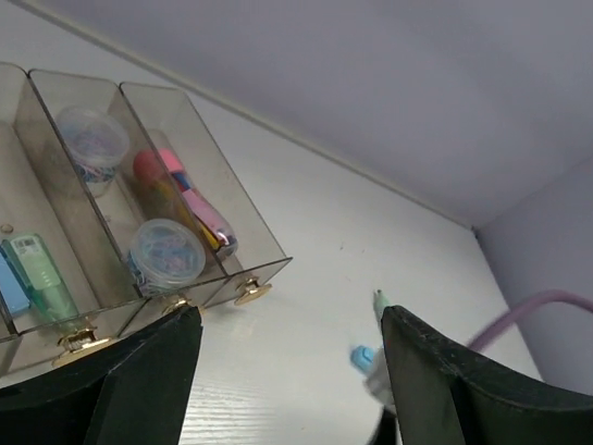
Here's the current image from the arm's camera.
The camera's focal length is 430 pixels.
side shift to align with the tray at <190, 110> = 0.12 meters left
claw tip to the pots at <168, 248> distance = 0.23 meters
the green marker at <40, 279> side relative to gripper (left/right) = Left
approach-axis distance from fingertips to the tray at <190, 110> = 0.33 meters
